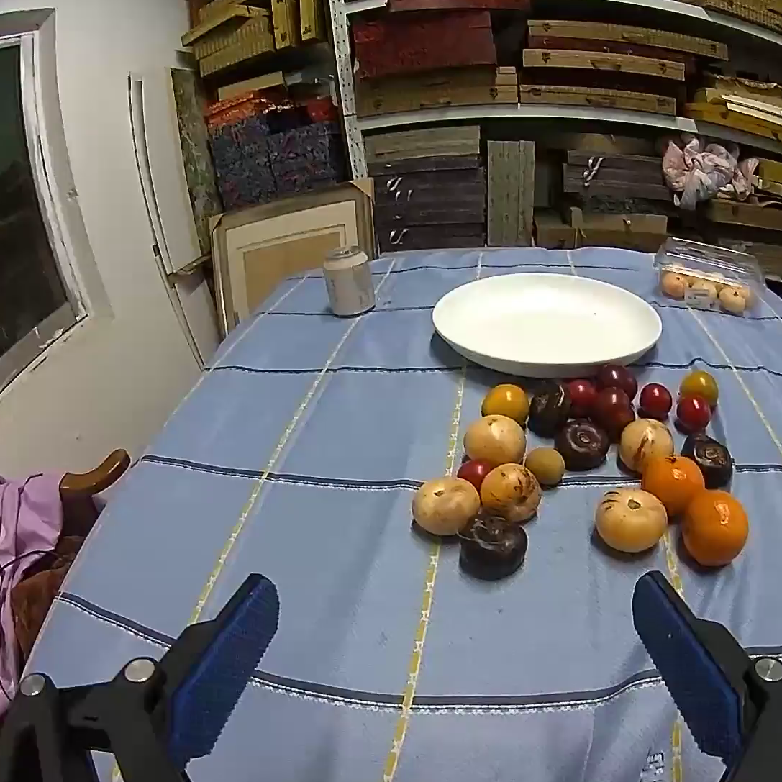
Where along the depth axis is the plate near (516, 324), counting from the camera? A rough figure will do.
Approx. 21 inches.
More than 4 inches wide: is that true of the dark fruit near (492, 544)? Reply YES or NO.
NO.
Give the 3D distance separating the dark fruit near (492, 544) and the plate near (516, 324). A rough figure will do.
Approx. 13 inches.
